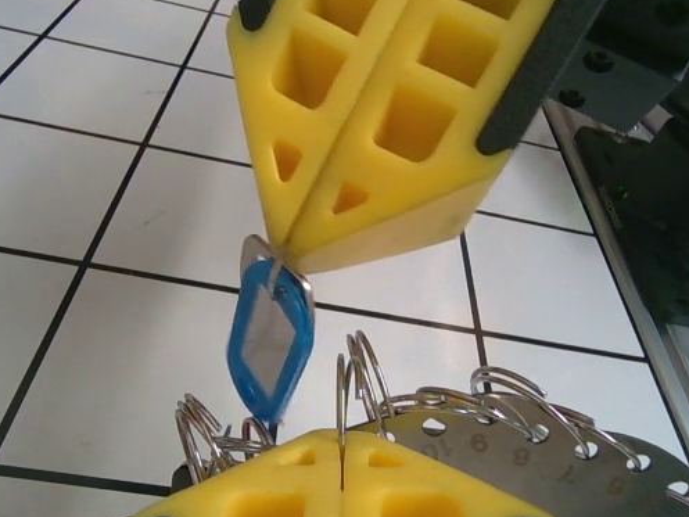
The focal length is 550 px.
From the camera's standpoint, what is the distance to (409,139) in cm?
9.2

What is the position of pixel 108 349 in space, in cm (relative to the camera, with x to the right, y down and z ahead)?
(-10.1, 3.9, 23.3)

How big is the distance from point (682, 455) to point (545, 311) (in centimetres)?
9.4

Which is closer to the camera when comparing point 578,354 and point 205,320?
point 205,320

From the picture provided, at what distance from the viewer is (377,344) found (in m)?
0.27

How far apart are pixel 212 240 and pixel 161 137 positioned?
9.2 centimetres

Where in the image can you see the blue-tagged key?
[266, 347]

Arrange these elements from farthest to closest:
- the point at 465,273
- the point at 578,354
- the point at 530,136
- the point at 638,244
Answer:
the point at 530,136 → the point at 638,244 → the point at 465,273 → the point at 578,354

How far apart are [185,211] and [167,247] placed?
29 mm

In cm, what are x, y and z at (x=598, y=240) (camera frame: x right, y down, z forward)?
(17.1, -1.2, 37.1)

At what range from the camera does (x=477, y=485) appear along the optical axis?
0.07 metres

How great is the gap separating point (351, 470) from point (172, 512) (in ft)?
0.08

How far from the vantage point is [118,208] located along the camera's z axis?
0.950ft

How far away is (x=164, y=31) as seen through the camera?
42.9 cm

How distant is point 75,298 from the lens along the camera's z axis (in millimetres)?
246

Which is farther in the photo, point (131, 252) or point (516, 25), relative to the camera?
point (131, 252)

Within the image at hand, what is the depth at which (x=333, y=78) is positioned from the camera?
0.296ft

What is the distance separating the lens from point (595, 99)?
0.439ft
